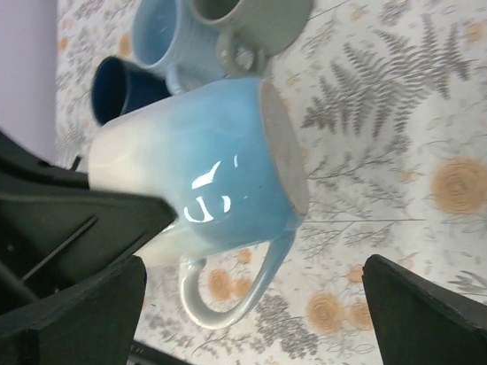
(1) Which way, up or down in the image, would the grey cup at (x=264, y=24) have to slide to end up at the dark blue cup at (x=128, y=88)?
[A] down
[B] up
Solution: A
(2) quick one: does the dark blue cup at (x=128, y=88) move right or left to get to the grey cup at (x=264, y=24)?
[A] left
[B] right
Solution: B
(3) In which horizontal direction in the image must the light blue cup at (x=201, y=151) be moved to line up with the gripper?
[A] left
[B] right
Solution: B
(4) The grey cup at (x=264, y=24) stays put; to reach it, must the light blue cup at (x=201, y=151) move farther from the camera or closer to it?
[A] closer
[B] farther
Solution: B
